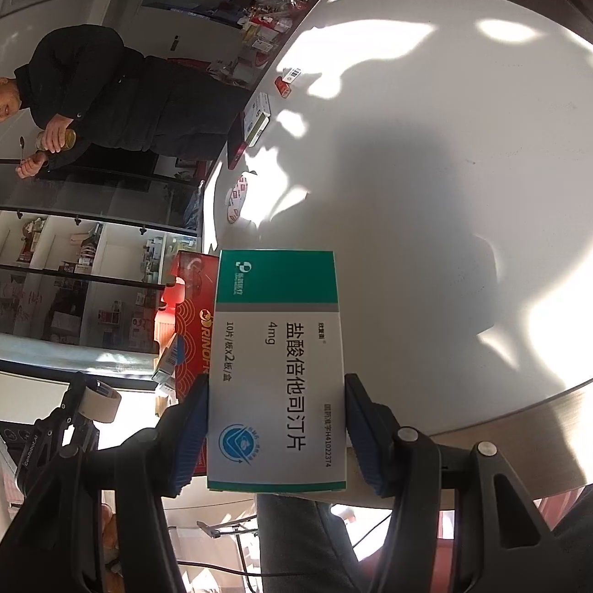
1. How far should the jaws open to grab the green-and-white medicine box (centimeters)? Leave out the unit.
5.9
2. camera to the white table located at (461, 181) distance pls
(in centimeters) Leave out the unit.
12.5
3. In this picture, how far from the camera is the green-and-white medicine box (centimeters)? Leave out the unit.
11.9
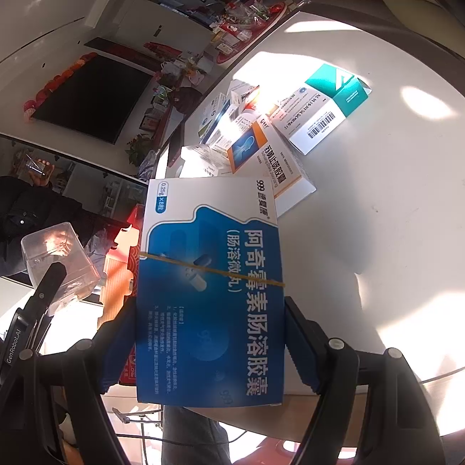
4. How far should the jaws open to grab the blue rubber-banded medicine box (centimeters)? Leave out the unit.
7.2
5. camera to the blue rubber-banded medicine box distance pls
(in centimeters) Leave out the unit.
10.4
6. In this picture, how far from the camera is the white worktop (centimeters)? Leave out the unit.
11.9
